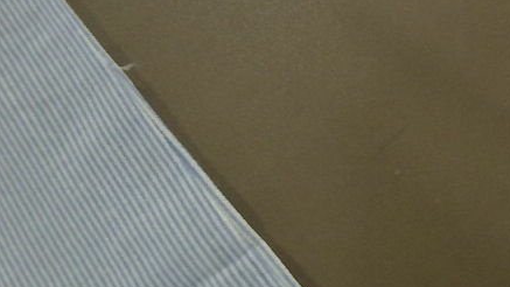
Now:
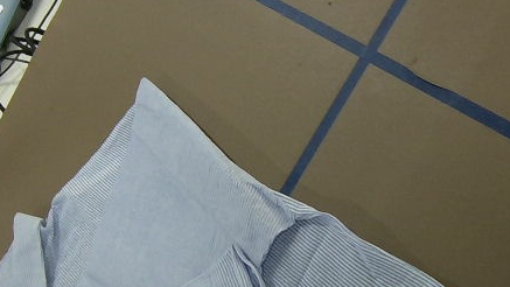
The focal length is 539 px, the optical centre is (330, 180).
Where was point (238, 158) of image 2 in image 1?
out of view
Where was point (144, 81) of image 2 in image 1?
out of view
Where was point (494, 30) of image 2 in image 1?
out of view
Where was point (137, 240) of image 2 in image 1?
out of view
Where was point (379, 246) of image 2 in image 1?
out of view
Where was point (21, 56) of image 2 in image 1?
out of view
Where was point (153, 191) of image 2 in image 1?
out of view
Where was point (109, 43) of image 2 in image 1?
out of view
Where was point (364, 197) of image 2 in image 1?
out of view
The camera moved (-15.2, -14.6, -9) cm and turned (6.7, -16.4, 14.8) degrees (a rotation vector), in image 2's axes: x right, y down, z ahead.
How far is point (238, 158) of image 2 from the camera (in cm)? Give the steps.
In image 1: out of view, so can't triangulate
Estimated depth ~ 45.3 cm
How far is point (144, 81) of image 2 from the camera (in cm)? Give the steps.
In image 1: out of view, so can't triangulate
Estimated depth ~ 51.5 cm
